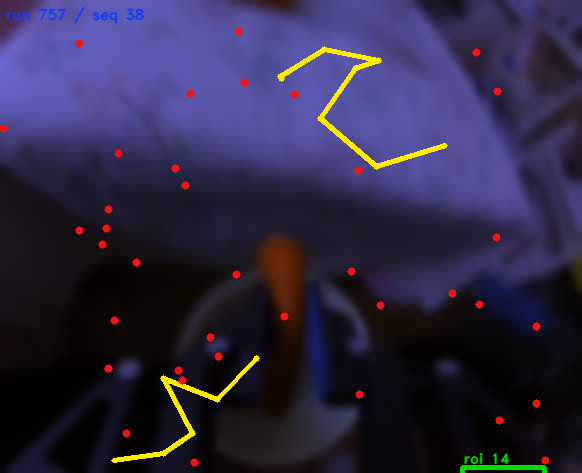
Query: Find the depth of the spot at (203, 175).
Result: It's about 0.138 m away.
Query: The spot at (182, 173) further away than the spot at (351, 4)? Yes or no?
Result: No.
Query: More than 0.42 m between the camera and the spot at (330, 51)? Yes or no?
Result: No.
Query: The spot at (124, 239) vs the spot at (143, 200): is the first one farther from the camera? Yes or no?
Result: Yes.
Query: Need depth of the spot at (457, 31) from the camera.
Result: About 0.637 m.
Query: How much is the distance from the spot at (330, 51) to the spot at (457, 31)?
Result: I'd say 0.844 m.
